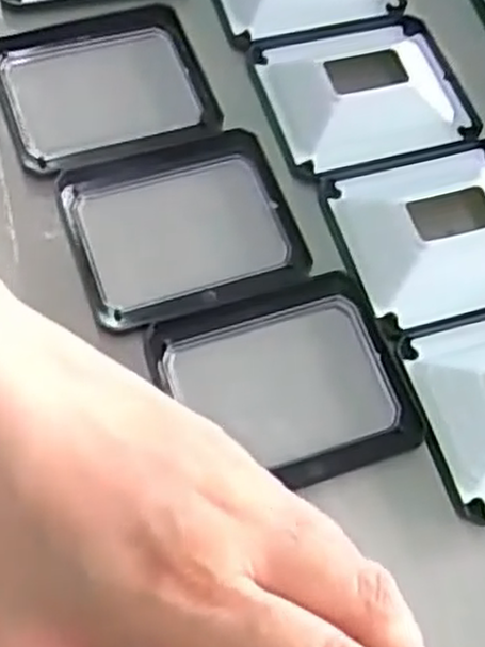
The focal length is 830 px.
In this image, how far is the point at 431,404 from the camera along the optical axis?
0.933 feet

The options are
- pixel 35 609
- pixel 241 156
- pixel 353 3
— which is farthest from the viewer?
pixel 353 3

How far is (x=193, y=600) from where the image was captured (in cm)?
18.7

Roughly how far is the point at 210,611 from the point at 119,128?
0.647ft

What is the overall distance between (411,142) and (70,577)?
0.726 feet

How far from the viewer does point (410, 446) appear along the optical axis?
280mm

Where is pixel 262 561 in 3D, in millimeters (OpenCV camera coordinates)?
(5, 56, 197)

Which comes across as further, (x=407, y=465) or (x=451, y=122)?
(x=451, y=122)

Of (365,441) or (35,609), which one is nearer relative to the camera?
(35,609)

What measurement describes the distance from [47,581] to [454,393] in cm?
15.3

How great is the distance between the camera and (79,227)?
303 millimetres

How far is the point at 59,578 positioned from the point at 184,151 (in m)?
0.185

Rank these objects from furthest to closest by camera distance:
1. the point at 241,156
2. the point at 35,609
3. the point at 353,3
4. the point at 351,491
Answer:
the point at 353,3, the point at 241,156, the point at 351,491, the point at 35,609

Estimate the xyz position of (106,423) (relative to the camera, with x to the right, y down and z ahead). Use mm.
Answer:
(-33, 25, 203)

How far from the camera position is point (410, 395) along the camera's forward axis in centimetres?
28.8

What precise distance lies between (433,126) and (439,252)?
0.210 ft

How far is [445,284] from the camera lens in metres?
0.299

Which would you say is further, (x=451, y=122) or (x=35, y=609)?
(x=451, y=122)

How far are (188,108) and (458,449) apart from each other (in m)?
0.165

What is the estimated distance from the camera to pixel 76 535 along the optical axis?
18.7 centimetres

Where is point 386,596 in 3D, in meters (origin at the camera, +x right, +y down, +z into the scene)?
(0.035, 0.066, 0.206)

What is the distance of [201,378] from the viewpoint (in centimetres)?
28.4

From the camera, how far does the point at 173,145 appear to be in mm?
323
